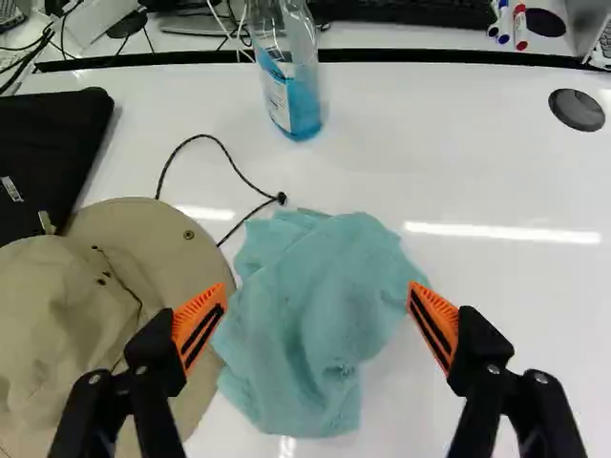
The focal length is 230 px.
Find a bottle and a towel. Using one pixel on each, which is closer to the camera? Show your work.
Bottle: pixel (296, 68), depth: about 24.0 cm
Towel: pixel (306, 314), depth: about 21.3 cm
Depths: 21.3 < 24.0
Answer: towel
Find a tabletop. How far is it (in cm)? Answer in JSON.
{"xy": [516, 143], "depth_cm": 32.7}
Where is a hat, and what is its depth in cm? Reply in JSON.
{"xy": [190, 253], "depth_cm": 27.5}
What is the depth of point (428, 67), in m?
0.383
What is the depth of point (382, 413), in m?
0.221
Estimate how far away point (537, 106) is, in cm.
34.8
